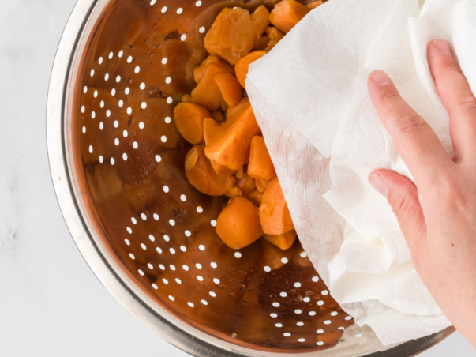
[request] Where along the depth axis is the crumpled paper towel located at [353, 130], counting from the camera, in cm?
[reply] Estimated at 34.6cm.
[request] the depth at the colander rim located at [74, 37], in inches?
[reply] Roughly 13.2in.
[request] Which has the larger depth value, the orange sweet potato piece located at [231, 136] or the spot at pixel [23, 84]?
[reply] The spot at pixel [23, 84] is farther.
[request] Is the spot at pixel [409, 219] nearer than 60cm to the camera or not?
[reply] Yes.
